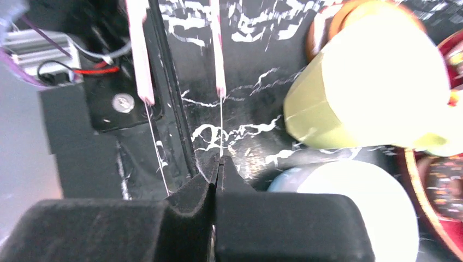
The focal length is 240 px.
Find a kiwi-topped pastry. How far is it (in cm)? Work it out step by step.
Location: (444, 185)
Edge pixels: (444, 158), (444, 216)
Apparent size = 216 - 158 = 58 px
True size: about 5.7 cm
Depth = focal length * true size / apparent size = 240 * 5.7 / 58 = 23.6 cm
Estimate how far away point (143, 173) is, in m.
0.231
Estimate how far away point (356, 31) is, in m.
0.149
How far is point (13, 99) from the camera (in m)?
0.227
